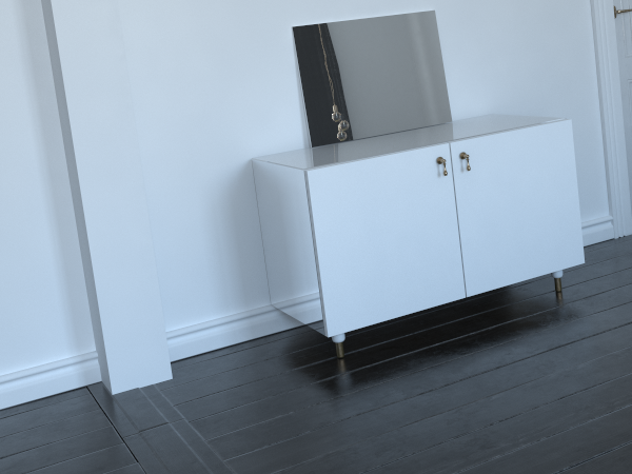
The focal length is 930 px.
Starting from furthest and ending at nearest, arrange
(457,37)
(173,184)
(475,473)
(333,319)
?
(457,37) > (173,184) > (333,319) > (475,473)

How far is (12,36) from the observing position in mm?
3322

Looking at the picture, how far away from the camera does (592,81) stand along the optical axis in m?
4.46

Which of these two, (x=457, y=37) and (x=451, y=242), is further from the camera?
(x=457, y=37)

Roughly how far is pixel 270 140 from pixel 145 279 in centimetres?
77

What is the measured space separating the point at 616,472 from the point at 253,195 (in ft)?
6.15

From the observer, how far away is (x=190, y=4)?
3.57m

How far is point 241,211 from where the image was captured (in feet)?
12.4

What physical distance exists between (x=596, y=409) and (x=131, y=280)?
1.67 metres

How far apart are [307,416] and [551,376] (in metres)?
0.81

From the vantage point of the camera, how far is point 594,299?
3.77 metres

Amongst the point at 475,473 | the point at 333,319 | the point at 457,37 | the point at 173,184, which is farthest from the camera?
the point at 457,37

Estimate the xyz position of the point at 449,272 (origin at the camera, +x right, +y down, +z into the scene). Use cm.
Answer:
(51, 13, 359)

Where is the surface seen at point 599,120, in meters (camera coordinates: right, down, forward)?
(1.41, -0.57, 4.51)

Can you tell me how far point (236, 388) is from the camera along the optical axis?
3.39m

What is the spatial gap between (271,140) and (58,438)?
1.38 meters

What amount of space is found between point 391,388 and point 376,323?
68cm

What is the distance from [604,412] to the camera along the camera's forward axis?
2.79 metres

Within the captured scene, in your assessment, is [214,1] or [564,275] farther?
[564,275]

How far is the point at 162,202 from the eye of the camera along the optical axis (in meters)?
3.65

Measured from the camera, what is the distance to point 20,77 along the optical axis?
3.36 meters

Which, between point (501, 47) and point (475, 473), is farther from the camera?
point (501, 47)

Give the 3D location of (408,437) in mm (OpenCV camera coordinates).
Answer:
(275, 587, 2813)
